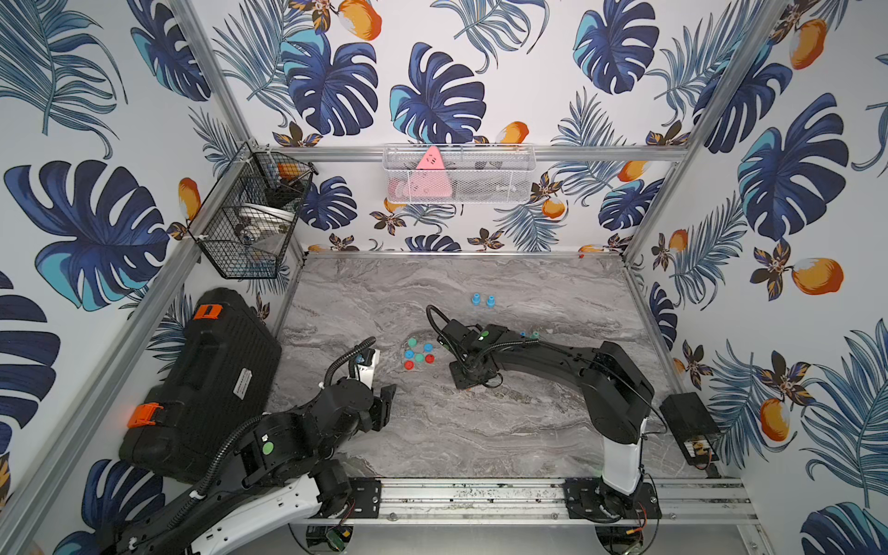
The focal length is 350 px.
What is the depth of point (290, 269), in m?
1.231
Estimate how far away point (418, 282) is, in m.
1.160
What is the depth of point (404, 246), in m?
1.274
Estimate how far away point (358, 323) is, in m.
1.062
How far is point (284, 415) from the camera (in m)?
0.493
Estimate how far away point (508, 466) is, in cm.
81.0
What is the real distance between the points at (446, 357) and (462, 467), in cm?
29.1
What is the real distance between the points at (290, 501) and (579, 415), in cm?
67.9
